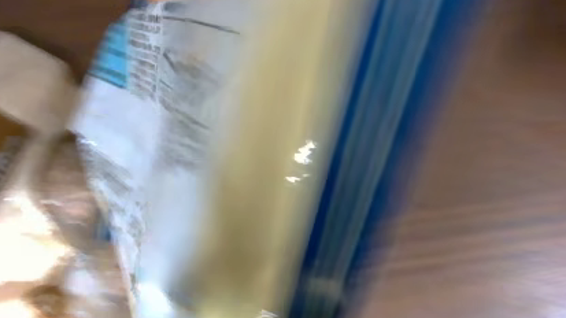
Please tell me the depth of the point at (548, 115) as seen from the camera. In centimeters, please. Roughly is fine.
Depth: 30 centimeters.
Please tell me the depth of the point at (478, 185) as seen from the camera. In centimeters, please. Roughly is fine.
Depth: 29 centimeters.
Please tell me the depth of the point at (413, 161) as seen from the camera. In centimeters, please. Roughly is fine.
Depth: 29 centimeters.
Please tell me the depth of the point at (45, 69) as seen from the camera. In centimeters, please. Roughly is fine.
Depth: 26 centimeters.
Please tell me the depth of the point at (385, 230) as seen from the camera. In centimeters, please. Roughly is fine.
Depth: 28 centimeters.
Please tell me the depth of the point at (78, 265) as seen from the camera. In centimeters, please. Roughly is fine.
Depth: 24 centimeters.
